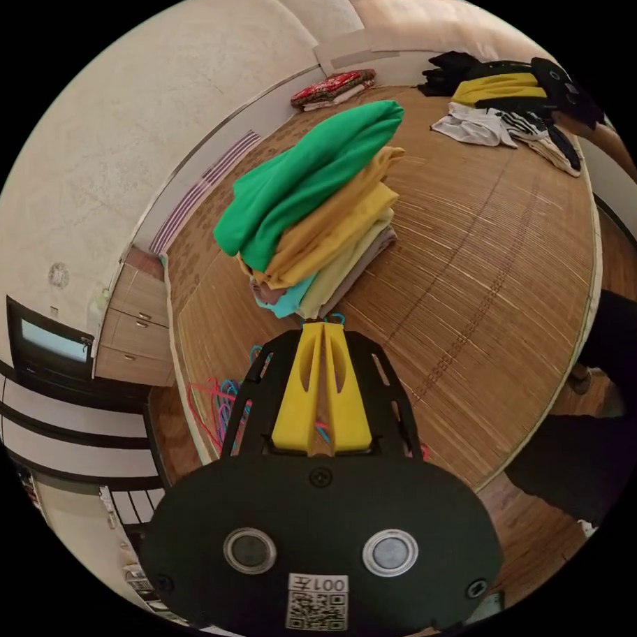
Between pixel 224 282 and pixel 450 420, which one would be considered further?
pixel 224 282

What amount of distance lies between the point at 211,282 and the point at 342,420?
74.0cm

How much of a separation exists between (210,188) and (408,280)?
162.1 centimetres

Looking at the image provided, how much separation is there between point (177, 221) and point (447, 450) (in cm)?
187.5

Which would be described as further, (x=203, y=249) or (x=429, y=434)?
(x=203, y=249)

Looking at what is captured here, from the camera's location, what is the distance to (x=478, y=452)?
6.80 inches

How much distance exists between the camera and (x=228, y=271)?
2.038 feet

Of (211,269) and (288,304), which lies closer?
(288,304)

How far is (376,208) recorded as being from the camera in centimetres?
21.6

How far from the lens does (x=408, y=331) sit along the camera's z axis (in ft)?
0.933

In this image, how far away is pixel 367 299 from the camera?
1.108 feet

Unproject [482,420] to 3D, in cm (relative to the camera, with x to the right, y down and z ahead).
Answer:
(22.3, 13.8, 18.6)

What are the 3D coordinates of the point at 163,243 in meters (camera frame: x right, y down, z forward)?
(-1.247, -0.607, 1.232)

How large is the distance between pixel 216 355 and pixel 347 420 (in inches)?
21.28

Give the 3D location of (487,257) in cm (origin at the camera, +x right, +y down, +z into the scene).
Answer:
(28.0, -10.5, 24.6)

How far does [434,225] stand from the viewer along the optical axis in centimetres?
31.3

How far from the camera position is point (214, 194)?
1148 mm

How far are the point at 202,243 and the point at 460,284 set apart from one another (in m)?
1.086

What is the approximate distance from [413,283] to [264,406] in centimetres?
30.7

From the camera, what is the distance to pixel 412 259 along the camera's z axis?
0.317 m

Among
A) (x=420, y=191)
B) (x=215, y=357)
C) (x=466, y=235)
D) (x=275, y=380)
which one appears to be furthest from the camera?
(x=215, y=357)

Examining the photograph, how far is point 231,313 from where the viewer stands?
531 mm

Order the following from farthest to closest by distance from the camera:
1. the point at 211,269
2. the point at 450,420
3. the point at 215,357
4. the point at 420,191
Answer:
the point at 211,269 → the point at 215,357 → the point at 420,191 → the point at 450,420
